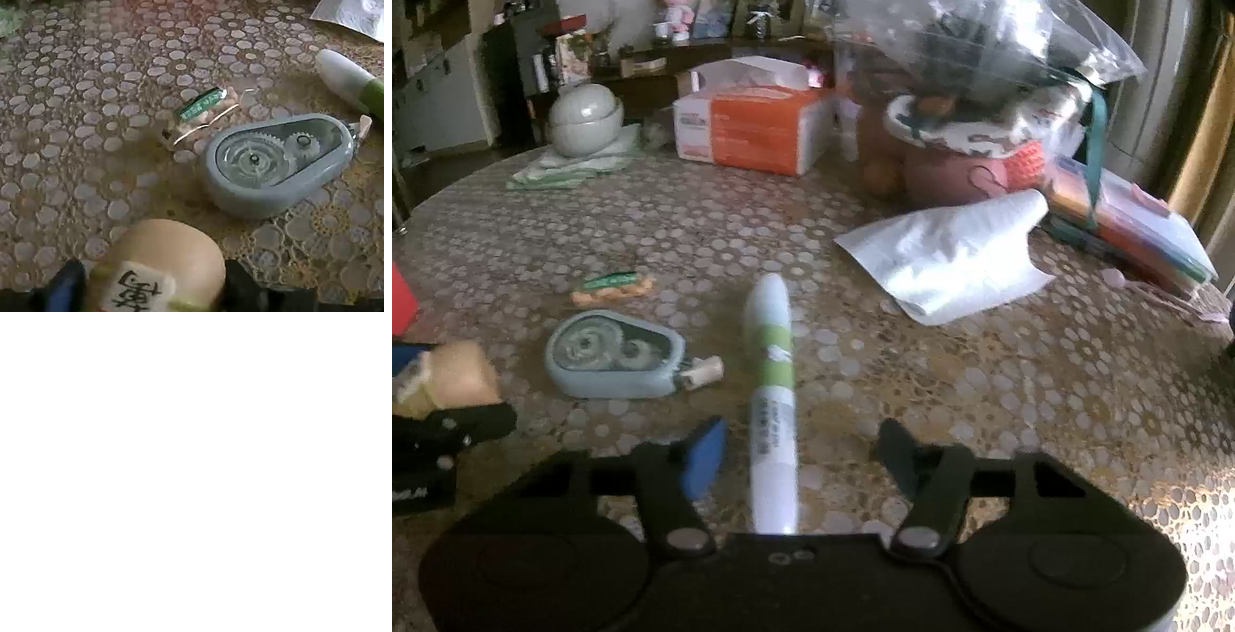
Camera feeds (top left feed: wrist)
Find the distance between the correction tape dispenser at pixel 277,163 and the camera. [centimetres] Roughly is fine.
19 cm
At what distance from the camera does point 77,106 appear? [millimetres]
249 mm
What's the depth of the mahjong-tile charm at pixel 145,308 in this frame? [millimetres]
107 mm
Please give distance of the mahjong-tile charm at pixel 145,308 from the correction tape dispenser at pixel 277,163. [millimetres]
106 mm
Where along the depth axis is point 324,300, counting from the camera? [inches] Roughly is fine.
6 in
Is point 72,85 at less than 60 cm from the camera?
yes
